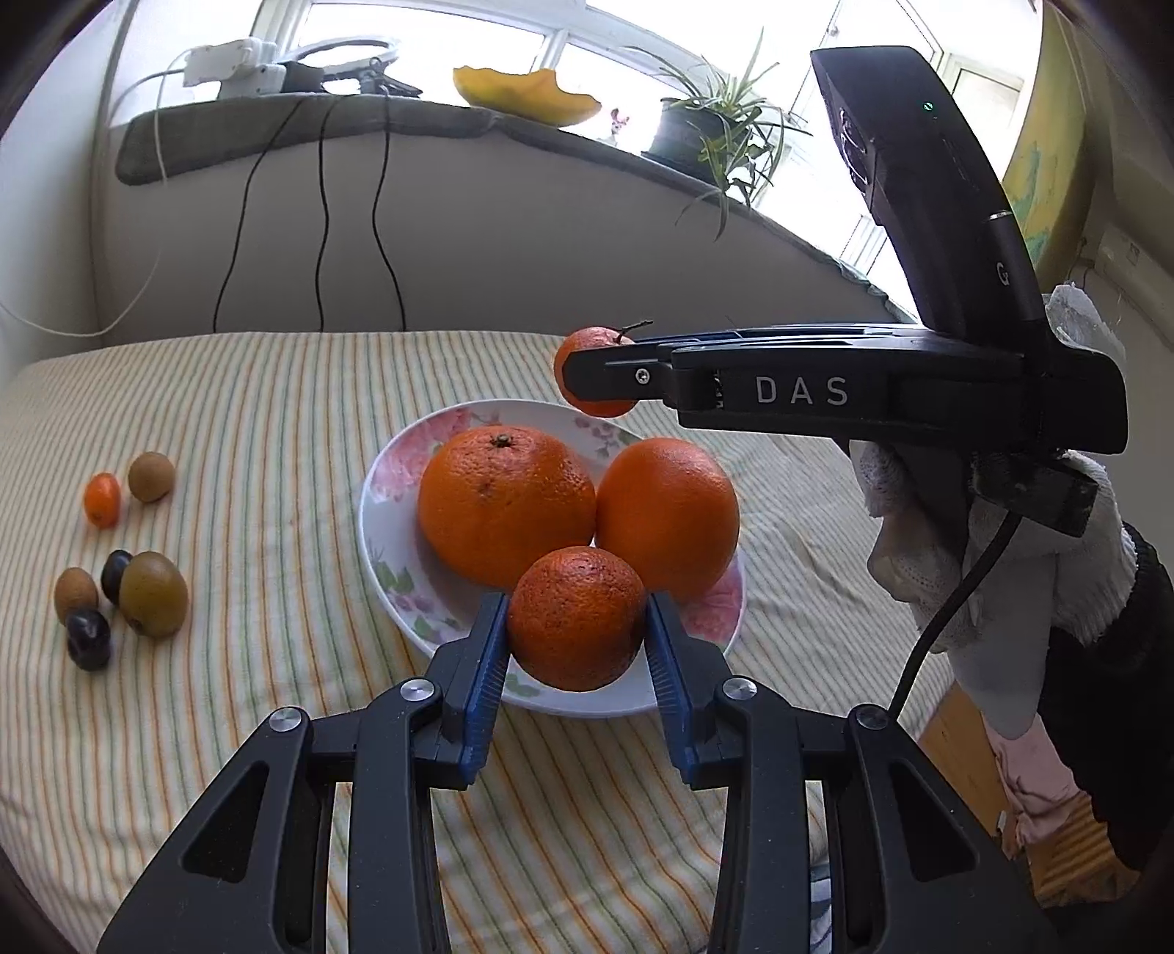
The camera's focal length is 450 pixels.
| estimated depth of the striped cloth | 12.3 cm |
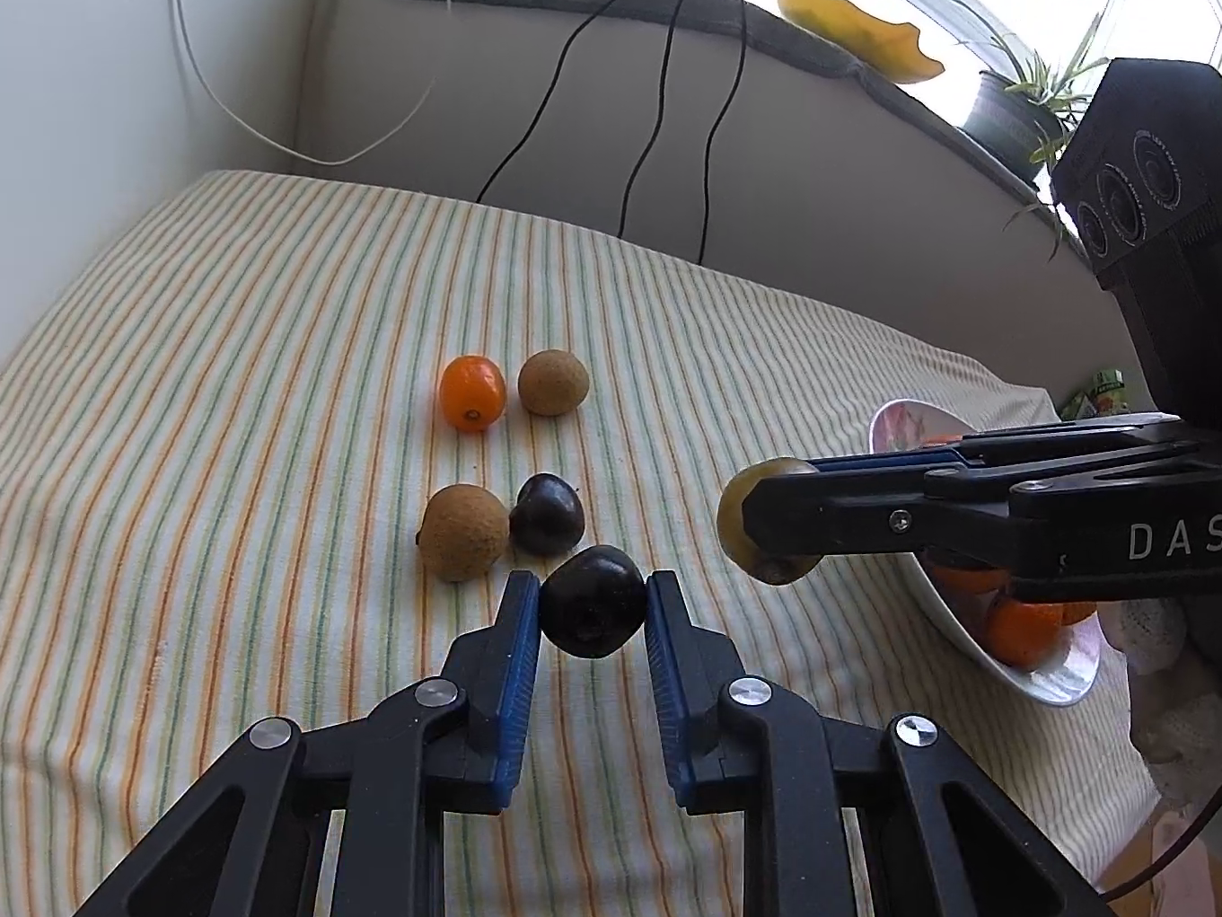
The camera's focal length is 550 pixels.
| estimated depth of the brownish-green round fruit at (461, 539) | 14.1 cm |
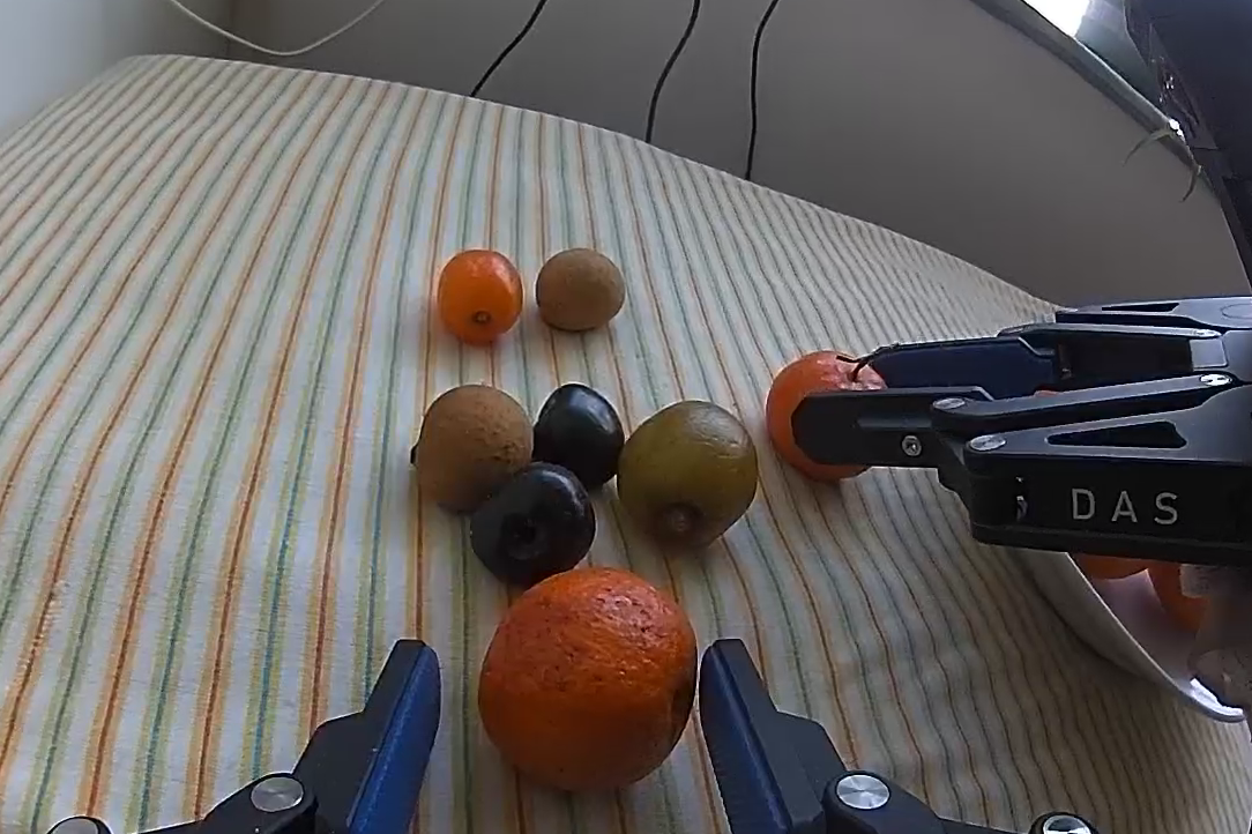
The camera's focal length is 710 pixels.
| estimated depth of the small orange fruit at (587, 668) | 10.2 cm |
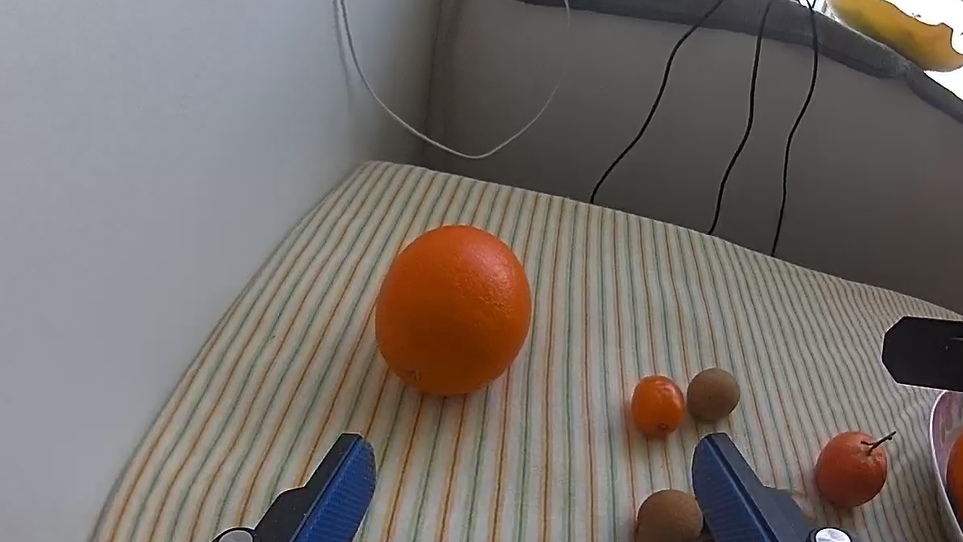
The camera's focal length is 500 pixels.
| estimated depth of the brown round fruit at (712, 391) | 22.0 cm |
